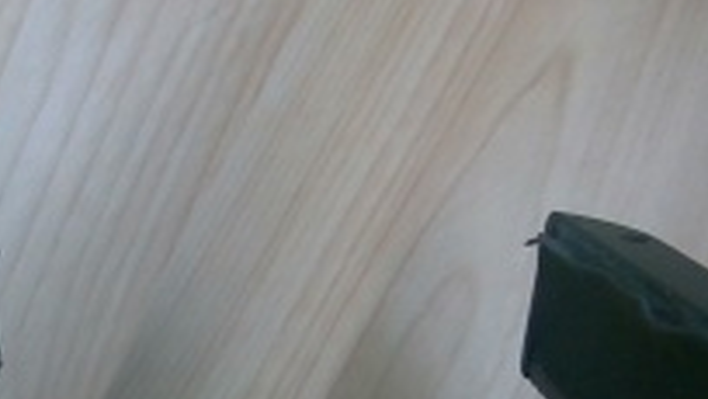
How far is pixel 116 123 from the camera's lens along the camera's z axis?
140 mm

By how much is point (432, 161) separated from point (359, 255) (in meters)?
0.02

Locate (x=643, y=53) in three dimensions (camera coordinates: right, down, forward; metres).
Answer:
(0.055, -0.028, 0.164)

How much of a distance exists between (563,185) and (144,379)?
0.09 meters

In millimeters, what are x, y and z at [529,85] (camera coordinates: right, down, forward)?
(33, -22, 157)

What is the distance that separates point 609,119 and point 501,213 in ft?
0.10

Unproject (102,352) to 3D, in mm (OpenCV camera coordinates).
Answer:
(-44, 26, 124)

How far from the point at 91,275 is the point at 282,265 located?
0.113ft

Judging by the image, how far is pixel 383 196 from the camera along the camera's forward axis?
0.14 meters

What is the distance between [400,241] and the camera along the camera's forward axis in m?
0.14

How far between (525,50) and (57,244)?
0.10 m

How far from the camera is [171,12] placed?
15.1 cm

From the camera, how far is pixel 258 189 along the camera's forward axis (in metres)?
0.14

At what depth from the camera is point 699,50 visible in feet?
0.55

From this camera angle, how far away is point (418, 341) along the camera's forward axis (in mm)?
135

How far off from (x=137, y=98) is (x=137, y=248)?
30mm

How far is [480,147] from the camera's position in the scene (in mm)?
151

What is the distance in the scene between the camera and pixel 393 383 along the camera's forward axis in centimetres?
13.2

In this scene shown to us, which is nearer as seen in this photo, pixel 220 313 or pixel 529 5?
pixel 220 313

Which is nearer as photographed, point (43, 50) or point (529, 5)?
point (43, 50)
